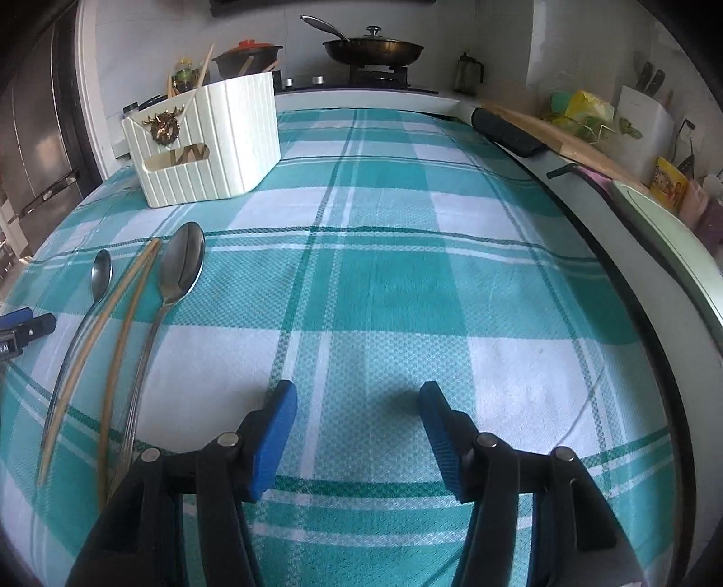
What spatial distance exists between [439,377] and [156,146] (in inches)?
12.85

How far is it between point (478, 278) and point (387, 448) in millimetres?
125

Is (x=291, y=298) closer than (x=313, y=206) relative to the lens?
Yes

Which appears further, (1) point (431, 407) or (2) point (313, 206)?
(2) point (313, 206)

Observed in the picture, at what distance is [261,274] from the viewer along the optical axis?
17.6 centimetres

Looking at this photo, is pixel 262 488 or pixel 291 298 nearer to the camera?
pixel 262 488

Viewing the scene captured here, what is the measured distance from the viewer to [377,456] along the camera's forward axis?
0.348ft

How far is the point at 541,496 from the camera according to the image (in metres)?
0.054

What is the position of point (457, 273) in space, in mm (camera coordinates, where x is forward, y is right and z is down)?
(176, 67, -25)

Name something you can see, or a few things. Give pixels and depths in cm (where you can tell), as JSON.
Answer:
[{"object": "chopsticks", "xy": [121, 339], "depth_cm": 13.7}, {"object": "slimmer spoon", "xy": [101, 271]}]

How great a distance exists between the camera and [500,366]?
0.132 metres

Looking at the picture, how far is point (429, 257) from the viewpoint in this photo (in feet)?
0.612

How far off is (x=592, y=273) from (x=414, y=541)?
25.2cm

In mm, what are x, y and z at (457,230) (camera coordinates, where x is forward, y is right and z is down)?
(210, 83, -67)

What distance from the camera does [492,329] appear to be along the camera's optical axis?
0.147m

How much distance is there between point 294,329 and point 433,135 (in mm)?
447

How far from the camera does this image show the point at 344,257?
0.610 ft

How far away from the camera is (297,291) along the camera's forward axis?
0.166m
